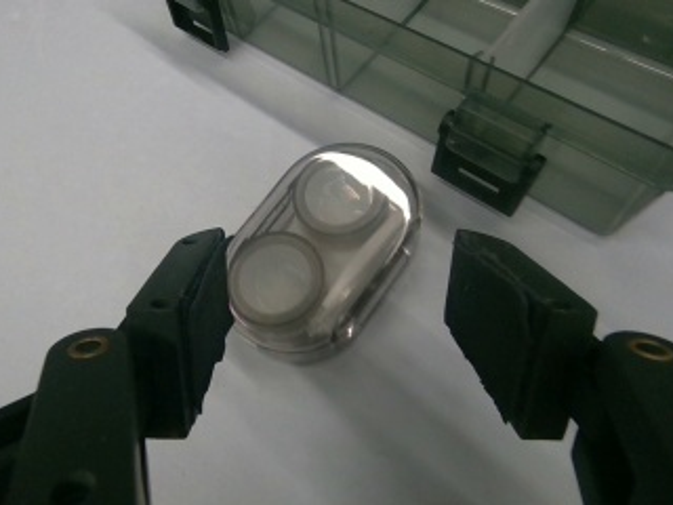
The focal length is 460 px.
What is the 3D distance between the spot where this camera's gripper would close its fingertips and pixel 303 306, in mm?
11

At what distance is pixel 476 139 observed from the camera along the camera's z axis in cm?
11.5

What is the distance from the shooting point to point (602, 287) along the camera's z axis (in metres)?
0.127

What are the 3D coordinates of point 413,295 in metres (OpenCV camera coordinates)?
(0.021, 0.012, 0.131)

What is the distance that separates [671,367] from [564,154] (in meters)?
0.059

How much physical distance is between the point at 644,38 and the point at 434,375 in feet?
0.399

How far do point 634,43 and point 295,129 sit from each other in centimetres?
10.9

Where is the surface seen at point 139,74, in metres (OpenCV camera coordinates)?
(-0.077, -0.070, 0.174)

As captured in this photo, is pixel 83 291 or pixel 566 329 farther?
pixel 83 291

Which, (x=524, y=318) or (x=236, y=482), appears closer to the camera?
(x=524, y=318)

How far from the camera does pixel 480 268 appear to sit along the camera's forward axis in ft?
0.287

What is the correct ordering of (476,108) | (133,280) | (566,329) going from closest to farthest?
(566,329) → (476,108) → (133,280)

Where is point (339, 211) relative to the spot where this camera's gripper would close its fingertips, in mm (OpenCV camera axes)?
(0, -18, 11)

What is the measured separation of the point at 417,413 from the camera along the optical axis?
0.120m

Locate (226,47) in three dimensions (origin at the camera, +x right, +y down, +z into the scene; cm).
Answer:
(-4.1, -7.6, 16.6)

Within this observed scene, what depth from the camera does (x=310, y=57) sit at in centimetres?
15.1

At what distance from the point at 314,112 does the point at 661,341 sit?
0.395 feet

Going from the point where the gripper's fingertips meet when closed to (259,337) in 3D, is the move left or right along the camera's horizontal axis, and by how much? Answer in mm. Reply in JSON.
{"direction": "left", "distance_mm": 20}

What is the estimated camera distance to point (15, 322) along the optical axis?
5.50 inches

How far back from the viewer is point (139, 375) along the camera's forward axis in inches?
2.71

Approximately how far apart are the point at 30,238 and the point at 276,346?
102 millimetres

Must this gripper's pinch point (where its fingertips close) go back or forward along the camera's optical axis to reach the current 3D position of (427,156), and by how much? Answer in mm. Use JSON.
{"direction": "forward", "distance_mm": 33}

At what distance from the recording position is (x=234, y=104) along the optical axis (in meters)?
0.163

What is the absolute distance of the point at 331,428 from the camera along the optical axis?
0.393 feet

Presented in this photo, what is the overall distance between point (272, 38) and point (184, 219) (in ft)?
0.228

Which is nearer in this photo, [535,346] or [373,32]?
[535,346]

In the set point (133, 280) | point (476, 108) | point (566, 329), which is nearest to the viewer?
point (566, 329)
